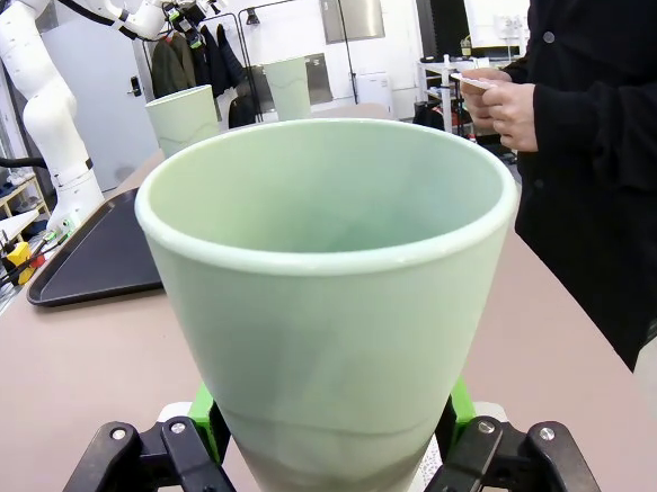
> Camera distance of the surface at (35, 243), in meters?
1.005 m, roughly.
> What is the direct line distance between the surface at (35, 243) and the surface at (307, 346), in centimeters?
Estimated: 128.3 cm.
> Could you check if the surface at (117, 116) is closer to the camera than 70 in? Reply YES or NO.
NO
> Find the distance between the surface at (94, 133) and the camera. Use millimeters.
3821 mm, roughly.
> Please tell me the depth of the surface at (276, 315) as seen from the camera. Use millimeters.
The depth is 62 mm.
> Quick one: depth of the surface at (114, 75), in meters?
I'd say 3.585 m.
